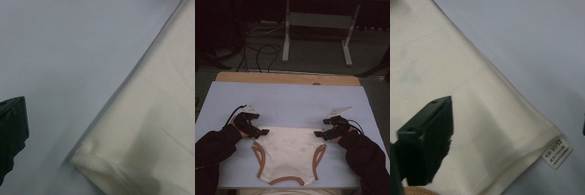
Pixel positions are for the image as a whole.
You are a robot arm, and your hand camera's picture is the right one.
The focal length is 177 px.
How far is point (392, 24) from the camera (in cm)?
20.9
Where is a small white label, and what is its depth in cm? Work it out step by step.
Pixel: (557, 153)
Edge pixels: (547, 162), (567, 143)
Apparent size = √((567 - 547)² + (162 - 143)²) = 28 px
True size ≈ 1.9 cm
Depth = focal length × true size / apparent size = 177 × 1.9 / 28 = 12.0 cm
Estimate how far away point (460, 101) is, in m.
0.15
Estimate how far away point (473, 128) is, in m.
0.14
